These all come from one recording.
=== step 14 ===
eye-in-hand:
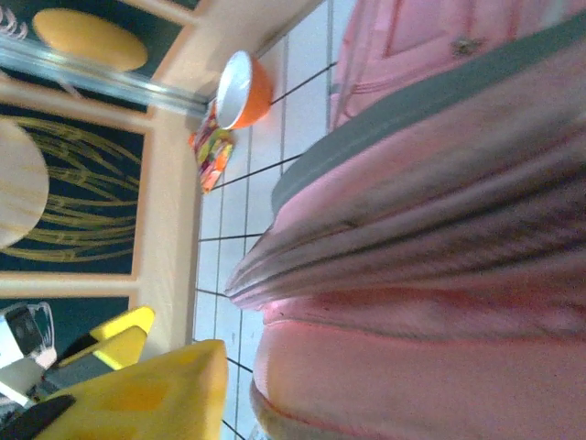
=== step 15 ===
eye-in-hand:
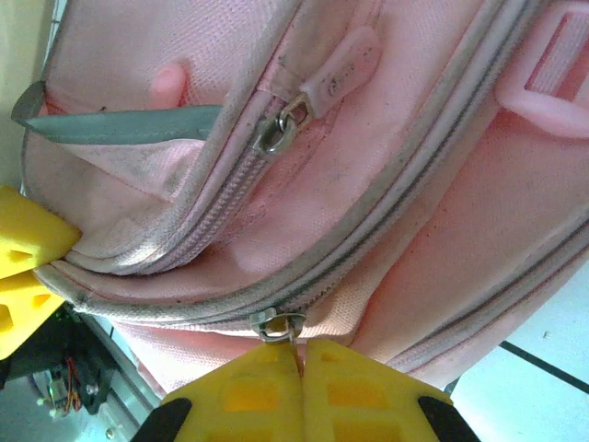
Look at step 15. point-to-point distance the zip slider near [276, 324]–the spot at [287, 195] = 3.8 cm.
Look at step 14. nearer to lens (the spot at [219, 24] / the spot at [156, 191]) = The spot at [219, 24].
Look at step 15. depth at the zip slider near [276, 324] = 9.7 cm.
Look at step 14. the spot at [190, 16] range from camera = 56.7 cm.
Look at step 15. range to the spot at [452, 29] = 9.7 cm.
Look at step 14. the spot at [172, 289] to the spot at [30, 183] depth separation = 12.9 cm.
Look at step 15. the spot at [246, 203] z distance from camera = 10.7 cm.
